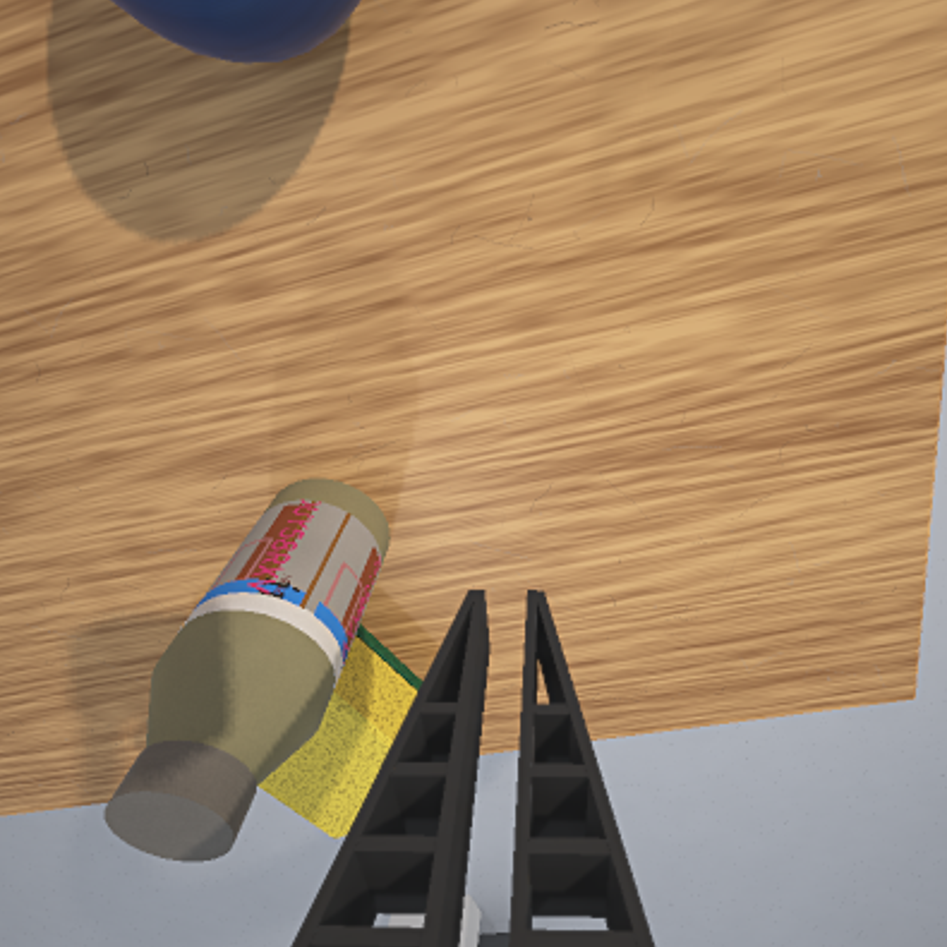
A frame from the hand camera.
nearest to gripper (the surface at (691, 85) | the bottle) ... bottle
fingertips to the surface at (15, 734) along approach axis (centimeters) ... 9.7
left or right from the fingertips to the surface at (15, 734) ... left
